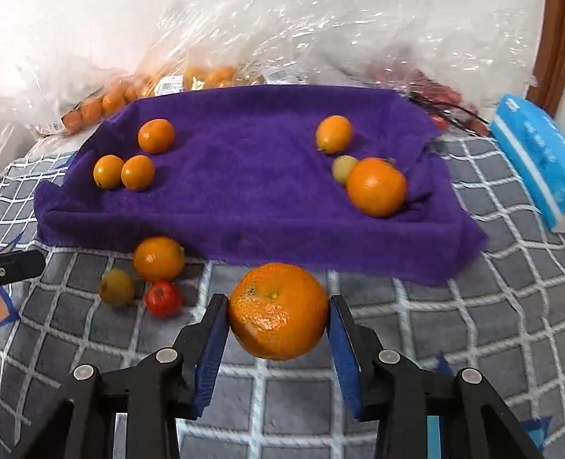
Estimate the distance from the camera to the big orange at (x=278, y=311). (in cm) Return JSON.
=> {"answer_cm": 10.2}
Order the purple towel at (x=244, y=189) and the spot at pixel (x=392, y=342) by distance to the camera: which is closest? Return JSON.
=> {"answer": "spot at pixel (x=392, y=342)"}
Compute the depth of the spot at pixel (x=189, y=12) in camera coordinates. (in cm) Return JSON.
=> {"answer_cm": 29.4}
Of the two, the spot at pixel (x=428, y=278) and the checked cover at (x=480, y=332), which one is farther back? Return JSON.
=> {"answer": "spot at pixel (x=428, y=278)"}
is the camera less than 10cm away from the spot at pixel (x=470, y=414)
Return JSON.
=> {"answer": true}
